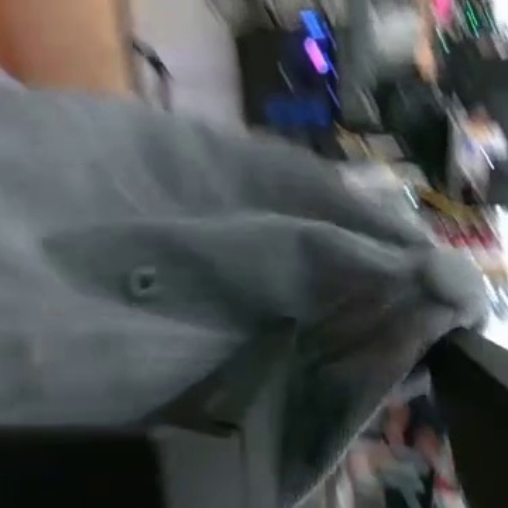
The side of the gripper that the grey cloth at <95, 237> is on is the left.
